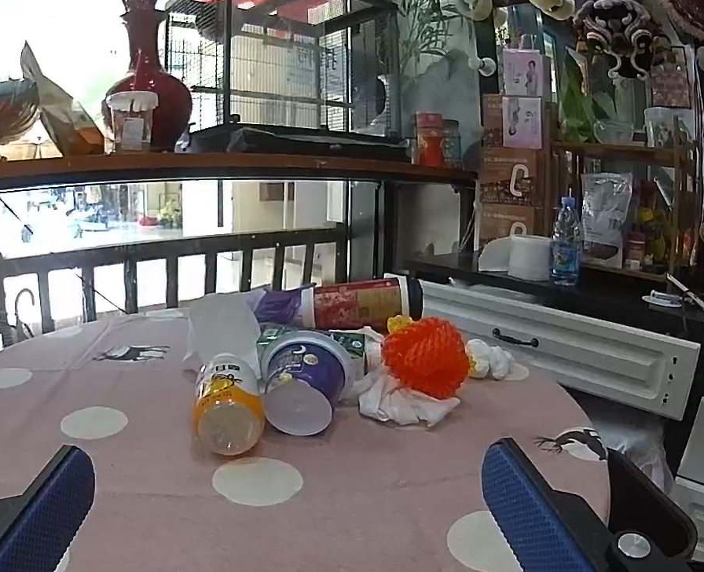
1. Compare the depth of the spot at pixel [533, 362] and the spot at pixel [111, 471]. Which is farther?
It's the spot at pixel [533, 362].
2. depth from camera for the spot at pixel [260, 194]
Close to 66.6 in.
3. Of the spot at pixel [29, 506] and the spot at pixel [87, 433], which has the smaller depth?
The spot at pixel [29, 506] is closest.
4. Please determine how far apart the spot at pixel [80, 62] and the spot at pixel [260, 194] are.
Just about 30.9 in.
